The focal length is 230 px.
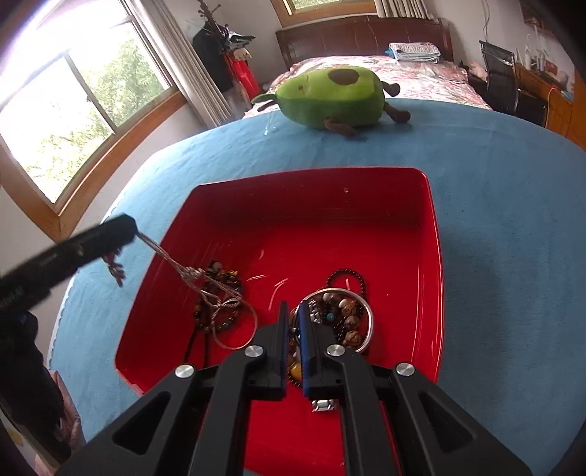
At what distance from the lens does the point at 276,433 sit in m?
0.14

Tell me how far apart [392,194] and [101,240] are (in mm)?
217

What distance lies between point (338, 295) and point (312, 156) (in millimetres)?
222

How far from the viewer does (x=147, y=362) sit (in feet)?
0.60

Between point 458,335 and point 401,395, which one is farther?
point 458,335

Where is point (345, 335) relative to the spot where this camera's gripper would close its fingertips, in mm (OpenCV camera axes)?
(38, 27, 28)

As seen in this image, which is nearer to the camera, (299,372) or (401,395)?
(401,395)

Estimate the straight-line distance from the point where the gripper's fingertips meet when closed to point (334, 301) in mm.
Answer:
57

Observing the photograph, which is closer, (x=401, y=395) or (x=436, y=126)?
(x=401, y=395)

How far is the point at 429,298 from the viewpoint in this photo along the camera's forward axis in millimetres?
132

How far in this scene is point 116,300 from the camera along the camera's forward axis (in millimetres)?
298

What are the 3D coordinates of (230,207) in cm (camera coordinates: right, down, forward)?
(-7.5, -5.1, 26.0)

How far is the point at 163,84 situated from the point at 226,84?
2.036 feet

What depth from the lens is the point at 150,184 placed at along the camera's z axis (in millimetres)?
512

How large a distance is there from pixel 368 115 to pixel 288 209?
8.18 inches

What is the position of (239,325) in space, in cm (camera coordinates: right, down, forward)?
(-5.2, 7.4, 20.8)

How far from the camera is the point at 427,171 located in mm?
231

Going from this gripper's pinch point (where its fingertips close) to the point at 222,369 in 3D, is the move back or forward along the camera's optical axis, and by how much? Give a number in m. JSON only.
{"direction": "back", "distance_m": 0.063}

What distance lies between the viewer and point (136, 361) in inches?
6.72

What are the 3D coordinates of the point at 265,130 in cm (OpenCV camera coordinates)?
(-5.7, -25.0, 42.0)

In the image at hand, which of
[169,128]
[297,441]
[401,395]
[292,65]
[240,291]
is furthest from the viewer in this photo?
[292,65]

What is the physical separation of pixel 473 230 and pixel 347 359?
0.20m

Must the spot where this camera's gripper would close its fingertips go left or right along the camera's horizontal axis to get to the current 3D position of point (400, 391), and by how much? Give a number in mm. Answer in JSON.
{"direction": "right", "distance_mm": 33}

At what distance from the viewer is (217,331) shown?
8.23 inches

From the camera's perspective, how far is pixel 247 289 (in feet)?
0.75

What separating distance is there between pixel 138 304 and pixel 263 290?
132 mm

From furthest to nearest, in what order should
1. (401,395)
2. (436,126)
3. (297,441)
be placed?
(436,126), (297,441), (401,395)
